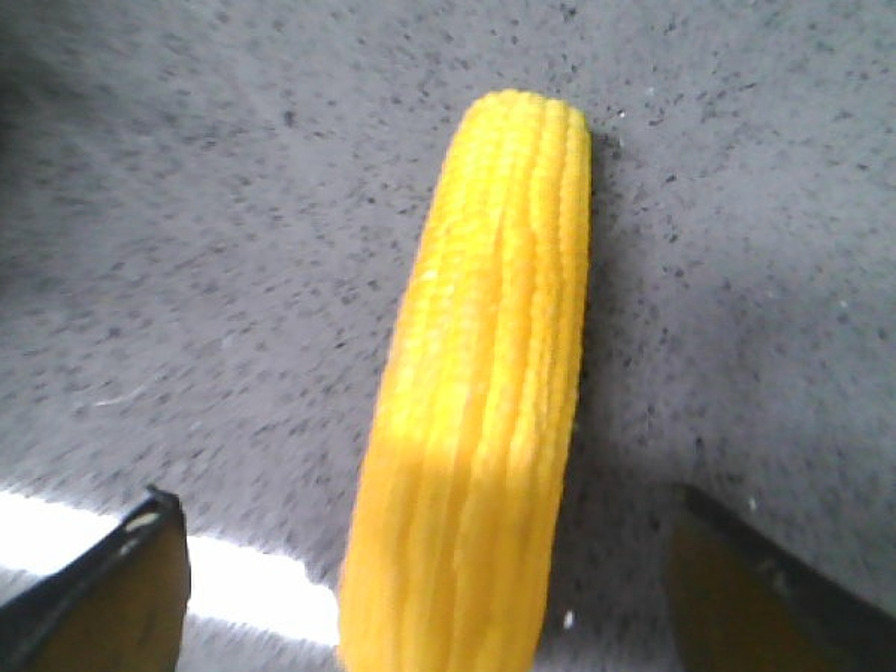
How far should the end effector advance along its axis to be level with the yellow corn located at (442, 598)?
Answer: 3.4cm forward.
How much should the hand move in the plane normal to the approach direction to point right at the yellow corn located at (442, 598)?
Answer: 0.4cm right; 3.9cm down.
